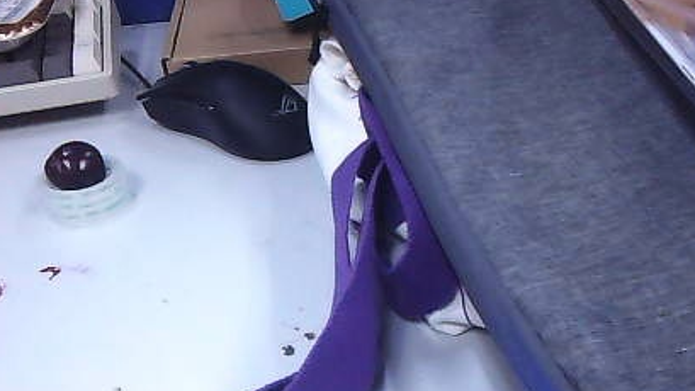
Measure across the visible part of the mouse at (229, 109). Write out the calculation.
True size ≈ 5.4 cm
Edges: (216, 144), (247, 65)
Size in the image = √((247 − 216)² + (144 − 65)²) = 85 px
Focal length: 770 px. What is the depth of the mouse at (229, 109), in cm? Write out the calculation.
Depth = focal length × true size ÷ size in the image = 770 × 5.4 ÷ 85 = 48.9 cm
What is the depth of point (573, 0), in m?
0.387
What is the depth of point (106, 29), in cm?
54.5
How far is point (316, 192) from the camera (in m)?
0.432
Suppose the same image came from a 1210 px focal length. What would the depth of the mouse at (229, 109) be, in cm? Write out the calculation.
Depth = focal length × true size ÷ size in the image = 1210 × 5.4 ÷ 85 = 76.9 cm
